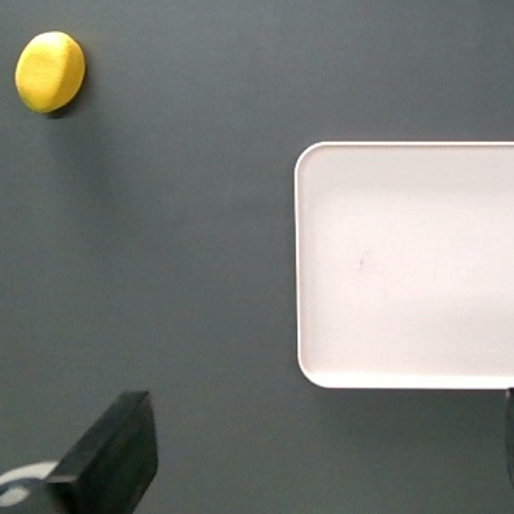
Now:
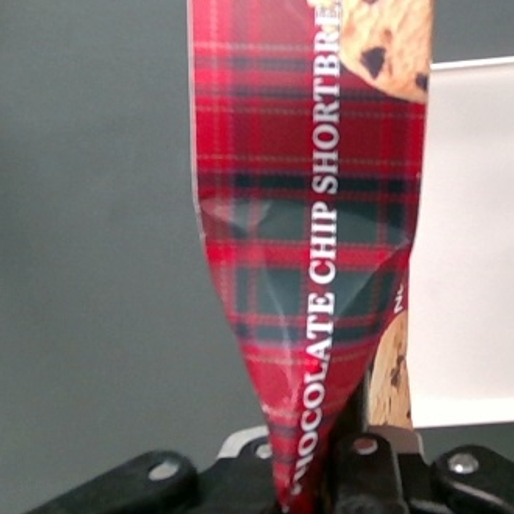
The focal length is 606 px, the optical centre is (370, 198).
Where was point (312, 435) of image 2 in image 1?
moved
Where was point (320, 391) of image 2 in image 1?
moved
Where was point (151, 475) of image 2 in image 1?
on the gripper
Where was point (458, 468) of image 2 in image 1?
on the gripper
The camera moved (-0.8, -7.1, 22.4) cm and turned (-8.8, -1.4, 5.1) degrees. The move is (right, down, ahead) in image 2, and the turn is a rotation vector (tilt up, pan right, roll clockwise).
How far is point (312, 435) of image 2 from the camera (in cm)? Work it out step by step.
In image 1: it moved, so can't triangulate
Depth by eye ≈ 10.7 cm
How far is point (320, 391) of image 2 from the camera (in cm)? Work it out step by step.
In image 1: it moved, so can't triangulate
Depth by eye ≈ 10.6 cm
